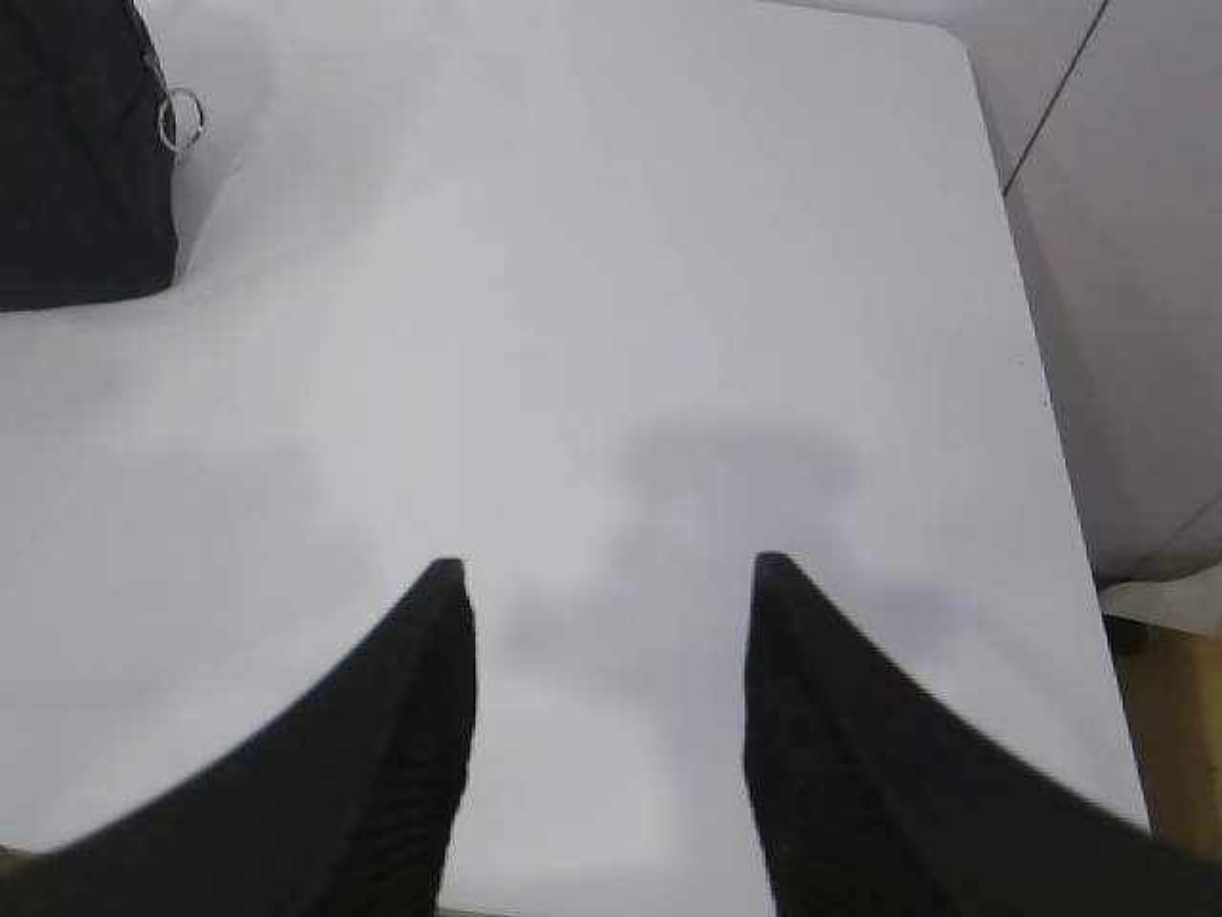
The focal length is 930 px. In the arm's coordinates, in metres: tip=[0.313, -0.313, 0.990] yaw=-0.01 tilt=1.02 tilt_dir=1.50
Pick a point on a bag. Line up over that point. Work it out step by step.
Bag: pixel (90, 144)
Spot straight below the gripper: (539, 885)
Gap right in the picture ≈ -0.192 m
Gap up in the picture ≈ 0.272 m
Picture right, in the arm's axes = (cos(yaw), sin(yaw)) = (cos(-0.01), sin(-0.01)) = (1.000, -0.010)
Picture up, in the arm's axes = (-sin(yaw), cos(yaw)) = (0.010, 1.000)
Move = gap right × picture right + gap up × picture up = -0.192 × (1.000, -0.010) + 0.272 × (0.010, 1.000) = (-0.189, 0.274) m
Goal = tip + move = (0.313, -0.313) + (-0.189, 0.274) = (0.124, -0.039) m
Length of the move = √((-0.189)² + 0.274²) = 0.333 m
Lined up already (within 0.02 m)? 0.333 ≥ 0.02, so no
